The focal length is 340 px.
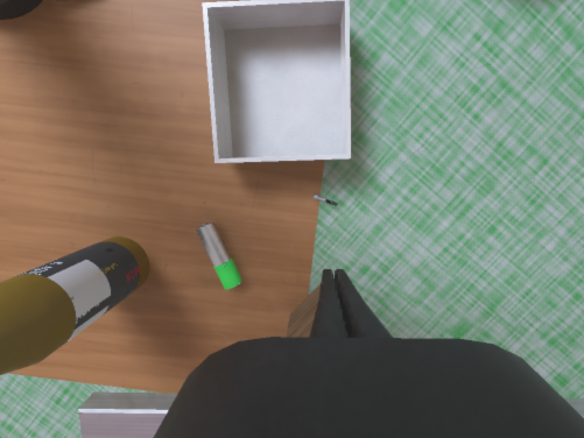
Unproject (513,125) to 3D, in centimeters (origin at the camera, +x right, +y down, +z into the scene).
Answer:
(15.5, -6.6, 22.6)

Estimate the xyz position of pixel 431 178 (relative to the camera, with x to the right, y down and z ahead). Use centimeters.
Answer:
(10.2, -2.9, 23.8)

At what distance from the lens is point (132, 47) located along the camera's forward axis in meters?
0.24

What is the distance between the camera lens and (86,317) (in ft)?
0.65

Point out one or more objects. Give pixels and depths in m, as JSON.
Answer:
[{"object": "battery", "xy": [219, 255], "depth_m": 0.247}, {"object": "bolt", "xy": [324, 199], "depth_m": 0.242}, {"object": "bottle", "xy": [33, 316], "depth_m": 0.167}, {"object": "tray", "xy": [279, 78], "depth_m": 0.229}]

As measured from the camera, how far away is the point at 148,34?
0.767 ft

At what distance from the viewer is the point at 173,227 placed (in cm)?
26.0

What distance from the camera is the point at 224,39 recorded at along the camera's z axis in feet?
0.74

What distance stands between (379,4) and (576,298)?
259mm

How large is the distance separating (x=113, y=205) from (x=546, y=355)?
354mm

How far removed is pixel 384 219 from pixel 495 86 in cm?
11.9

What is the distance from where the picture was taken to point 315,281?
26.0 centimetres

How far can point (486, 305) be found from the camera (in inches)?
9.96

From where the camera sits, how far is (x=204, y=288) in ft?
0.88

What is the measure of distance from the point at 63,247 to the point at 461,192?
0.998ft
